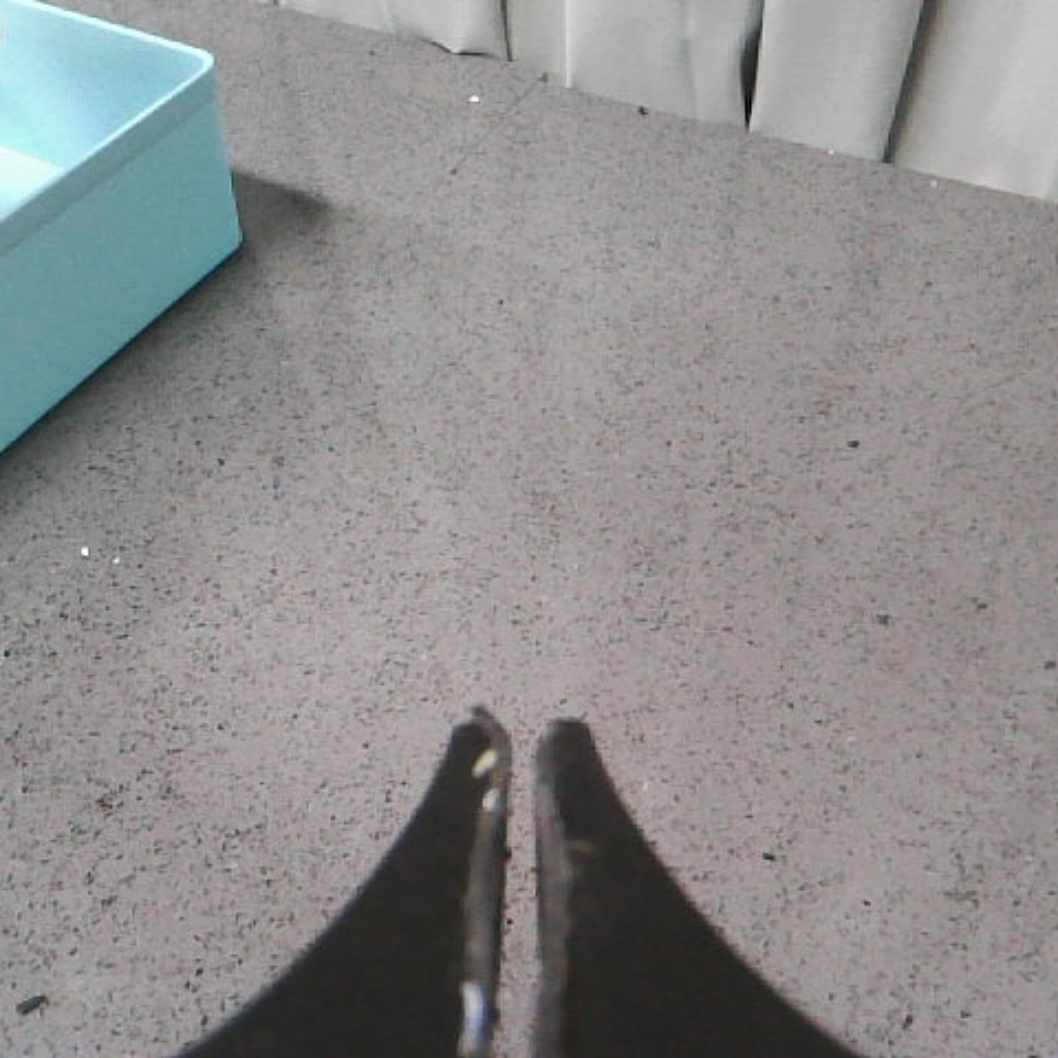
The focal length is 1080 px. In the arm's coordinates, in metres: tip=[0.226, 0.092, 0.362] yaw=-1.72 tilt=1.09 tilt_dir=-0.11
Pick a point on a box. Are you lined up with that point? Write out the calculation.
Box: pixel (1, 236)
Going straight down, the gripper lands: below the picture
Error right in the picture: about -0.211 m
Error up in the picture: about 0.321 m
Picture right, in the arm's axes = (cos(yaw), sin(yaw)) = (cos(-1.72), sin(-1.72)) = (-0.149, -0.989)
Picture up, in the arm's axes = (-sin(yaw), cos(yaw)) = (0.989, -0.149)
Move = error right * picture right + error up * picture up = -0.211 * (-0.149, -0.989) + 0.321 * (0.989, -0.149) = (0.349, 0.161) m
Target = tip + move = (0.226, 0.092) + (0.349, 0.161) = (0.575, 0.253) m
Distance to move = sqrt(0.349^2 + 0.161^2) = 0.384 m
Lined up (within 0.02 m)? 0.384 >= 0.02, so no
